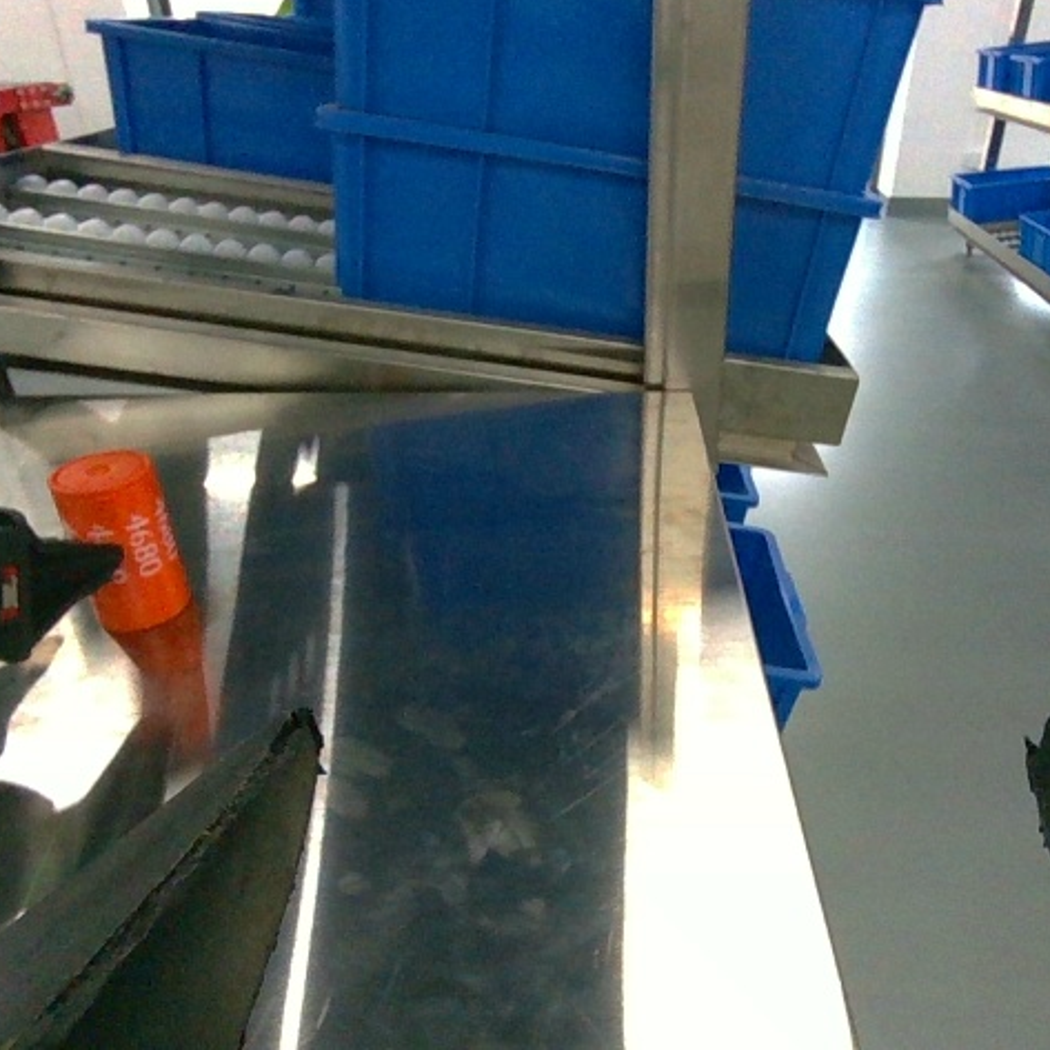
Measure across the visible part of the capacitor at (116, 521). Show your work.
Actual size: about 9.4 cm
Edges: (94, 454), (152, 629)
Size in pixels = sqrt((152 - 94)^2 + (629 - 454)^2) = 184 px
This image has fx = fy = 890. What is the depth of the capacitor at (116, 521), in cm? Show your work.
Depth = focal length * actual size / size in pixels = 890 * 9.4 / 184 = 45.5 cm
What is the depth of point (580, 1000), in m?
0.289
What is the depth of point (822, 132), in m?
0.729
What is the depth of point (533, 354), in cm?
78.9
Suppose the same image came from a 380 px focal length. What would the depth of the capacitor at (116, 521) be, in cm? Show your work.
Depth = focal length * actual size / size in pixels = 380 * 9.4 / 184 = 19.4 cm
